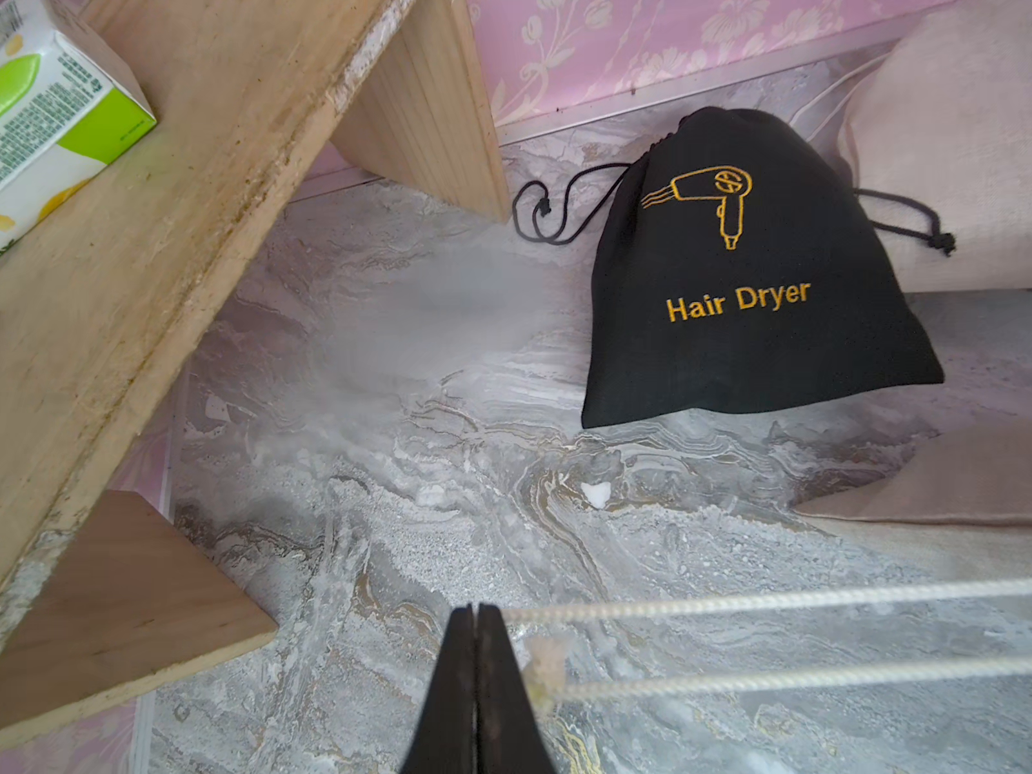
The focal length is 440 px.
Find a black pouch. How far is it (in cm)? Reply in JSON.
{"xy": [749, 304], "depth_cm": 26.7}
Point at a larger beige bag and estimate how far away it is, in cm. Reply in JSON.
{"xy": [973, 119], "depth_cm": 27.0}
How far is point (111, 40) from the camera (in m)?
0.236
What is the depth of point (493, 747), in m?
0.060
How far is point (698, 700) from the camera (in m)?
0.275
